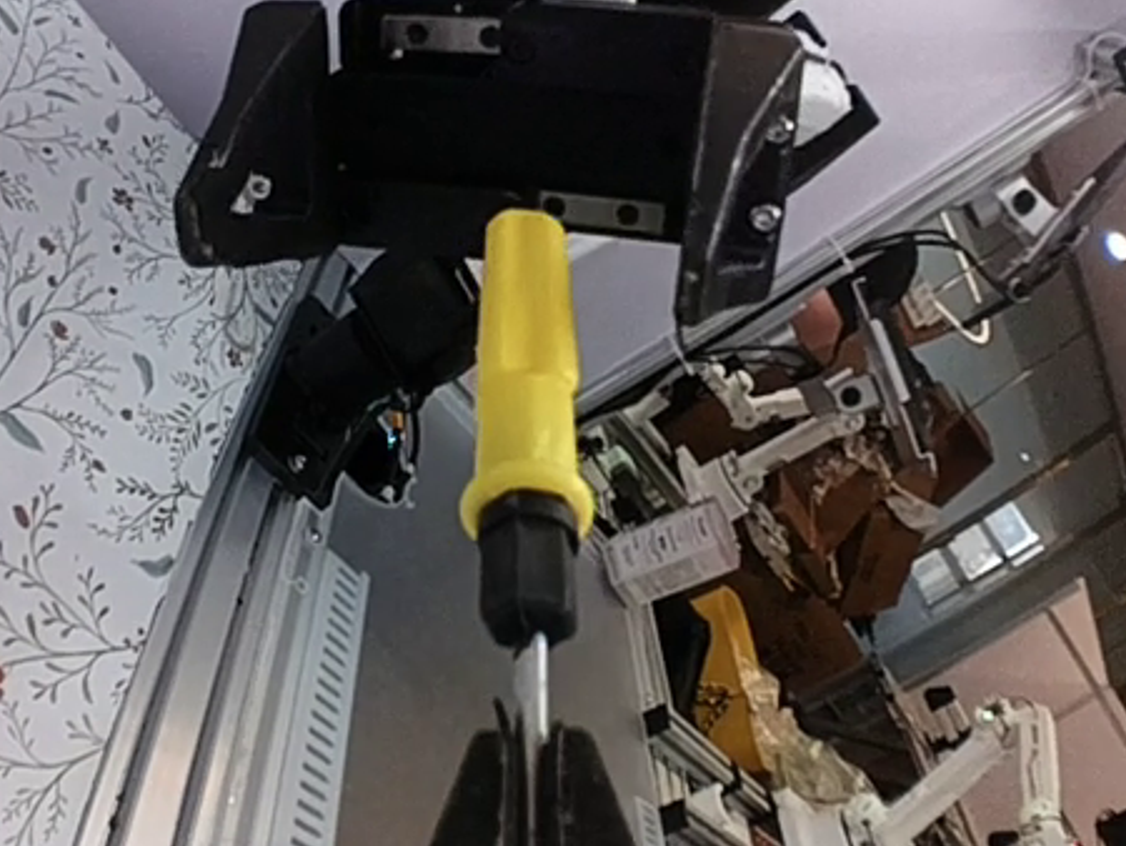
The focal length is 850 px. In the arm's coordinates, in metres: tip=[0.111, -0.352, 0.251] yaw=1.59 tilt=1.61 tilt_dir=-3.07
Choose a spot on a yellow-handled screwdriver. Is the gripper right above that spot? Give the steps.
Yellow-handled screwdriver: at (529, 379)
Spot straight below the gripper: left of the picture
Gap right in the picture ≈ -0.022 m, ignoring height (the point only appears right of the landing spot because of the viewpoint)
Gap up in the picture ≈ 0.052 m
Picture right, in the arm's axes = (cos(yaw), sin(yaw)) = (cos(1.59), sin(1.59)) = (-0.019, 1.000)
Picture up, in the arm's axes = (-sin(yaw), cos(yaw)) = (-1.000, -0.019)
Move = gap right × picture right + gap up × picture up = -0.022 × (-0.019, 1.000) + 0.052 × (-1.000, -0.019) = (-0.052, -0.023) m
Target = tip + move = (0.111, -0.352) + (-0.052, -0.023) = (0.059, -0.375) m
Length of the move = √((-0.052)² + (-0.023)²) = 0.057 m
Lined up (within 0.02 m)? 0.057 ≥ 0.02, so no
